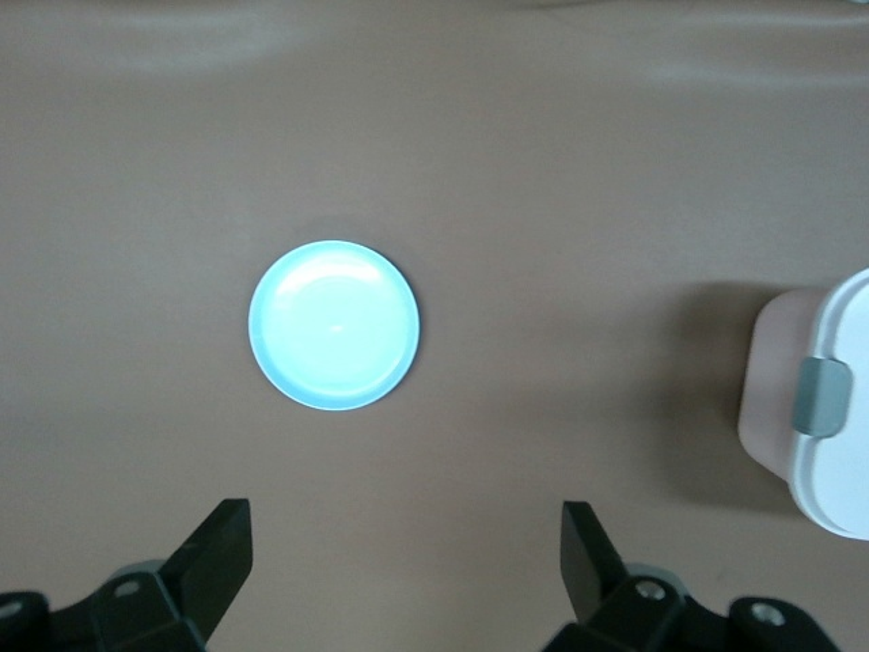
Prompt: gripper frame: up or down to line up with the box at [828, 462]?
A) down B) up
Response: A)

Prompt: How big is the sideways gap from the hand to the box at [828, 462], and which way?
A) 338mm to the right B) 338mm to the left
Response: A)

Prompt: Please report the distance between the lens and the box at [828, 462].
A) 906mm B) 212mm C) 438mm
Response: C)

